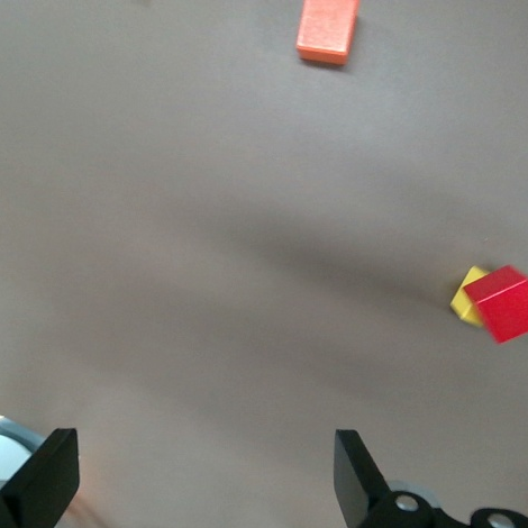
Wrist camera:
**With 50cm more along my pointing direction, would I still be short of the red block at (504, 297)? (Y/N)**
N.

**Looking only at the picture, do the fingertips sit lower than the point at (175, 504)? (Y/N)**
N.

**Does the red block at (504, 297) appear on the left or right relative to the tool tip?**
right

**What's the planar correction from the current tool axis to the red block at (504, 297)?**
25.4cm to the right; 2.2cm up.

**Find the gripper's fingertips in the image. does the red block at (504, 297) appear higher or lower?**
Higher.

